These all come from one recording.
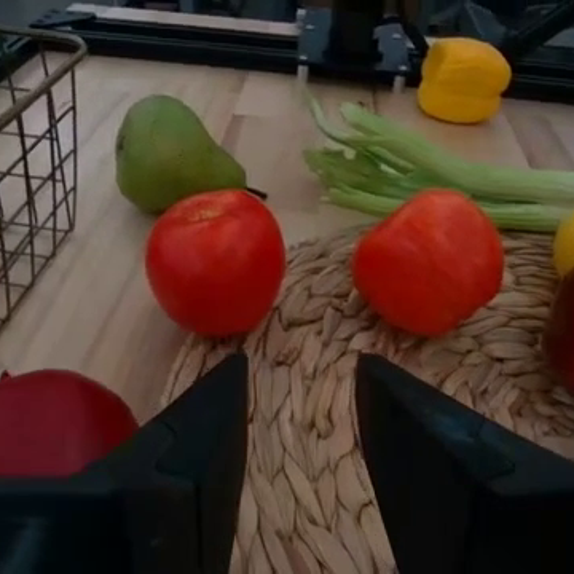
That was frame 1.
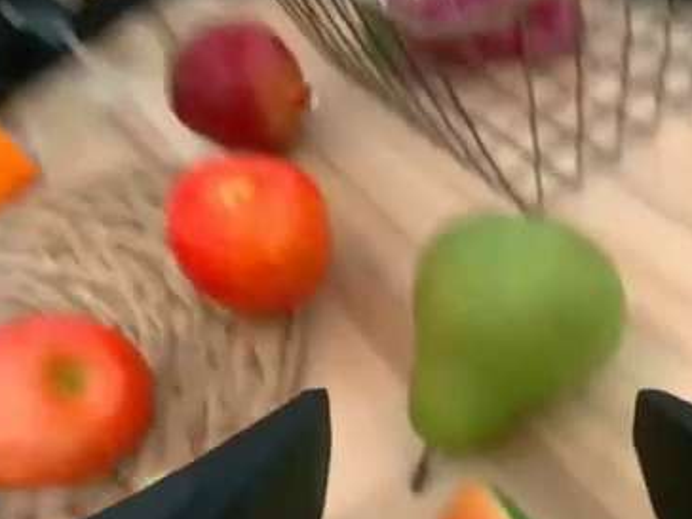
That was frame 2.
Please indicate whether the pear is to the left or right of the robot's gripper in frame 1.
left
